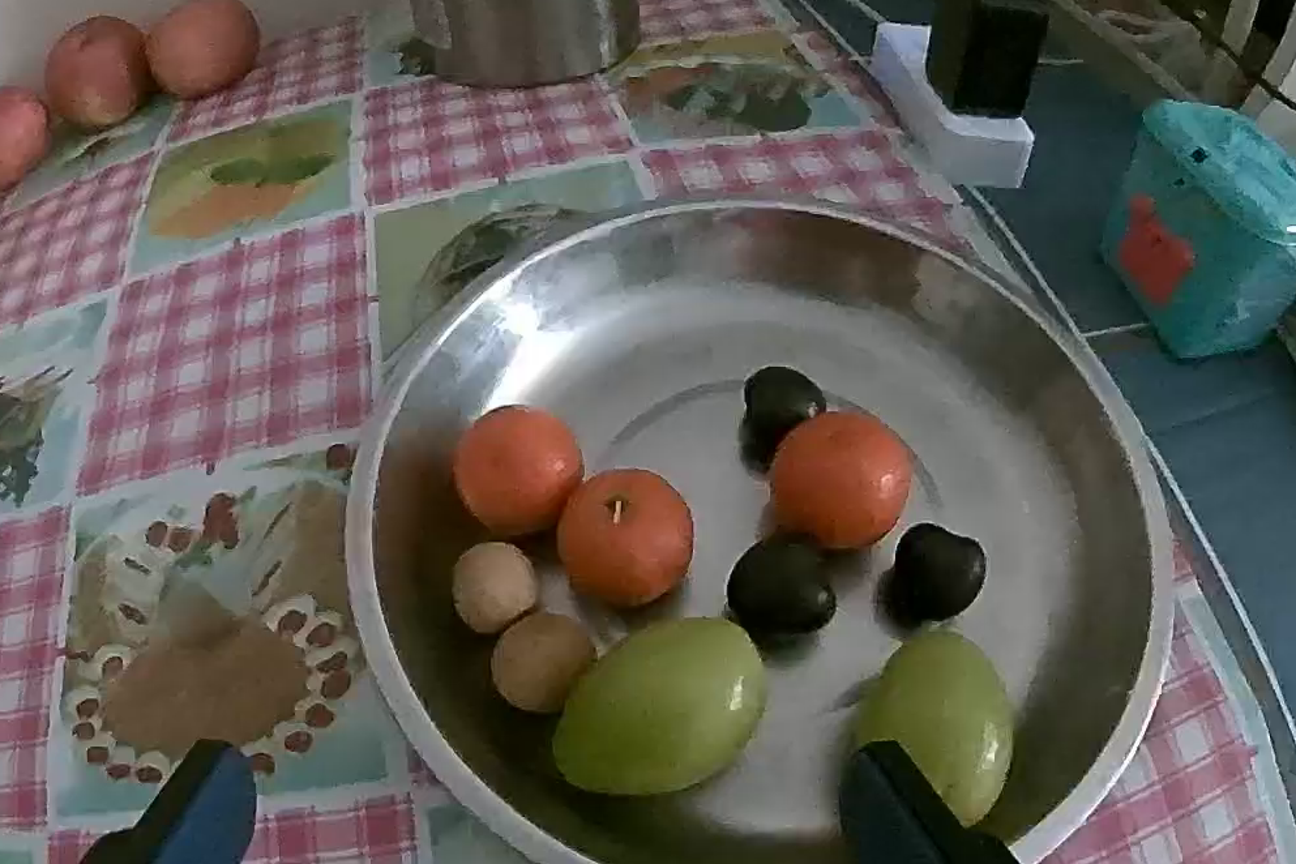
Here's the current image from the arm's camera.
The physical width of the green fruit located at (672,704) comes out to 0.045 m.
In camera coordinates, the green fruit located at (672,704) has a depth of 0.173 m.
